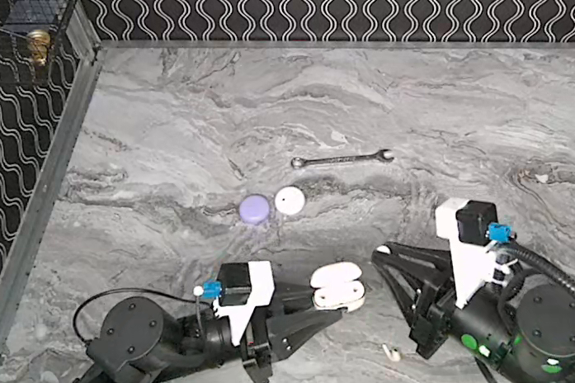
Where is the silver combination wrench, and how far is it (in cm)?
(384, 155), 106.2 cm
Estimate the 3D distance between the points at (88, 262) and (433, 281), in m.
0.618
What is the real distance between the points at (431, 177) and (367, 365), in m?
0.326
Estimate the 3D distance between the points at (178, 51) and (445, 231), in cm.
82.6
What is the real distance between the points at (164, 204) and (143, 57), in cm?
34.6
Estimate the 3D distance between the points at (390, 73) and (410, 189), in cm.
26.5
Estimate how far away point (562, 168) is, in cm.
105.5
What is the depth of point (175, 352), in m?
0.584
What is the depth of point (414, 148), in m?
1.077
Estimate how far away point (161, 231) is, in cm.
97.5
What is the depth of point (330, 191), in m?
1.025
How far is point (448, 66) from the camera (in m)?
1.198
